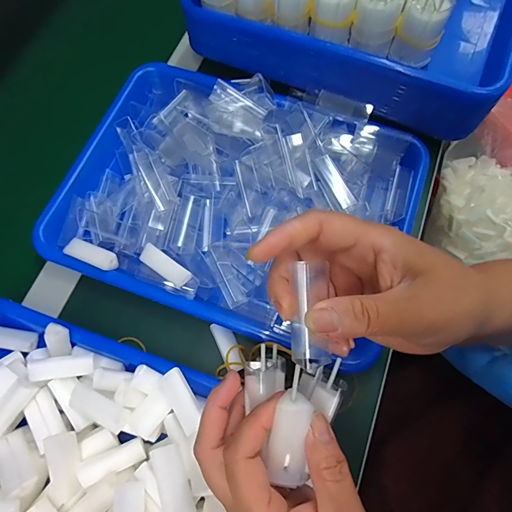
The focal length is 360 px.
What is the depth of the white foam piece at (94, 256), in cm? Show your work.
Opposite edges: (66, 245), (118, 266)
Actual span ≈ 5.1 cm
Apparent span = sqrt((118 - 66)^2 + (266 - 245)^2) = 56 px
Distance = focal length * actual span / apparent span = 360 * 5.1 / 56 = 32.8 cm
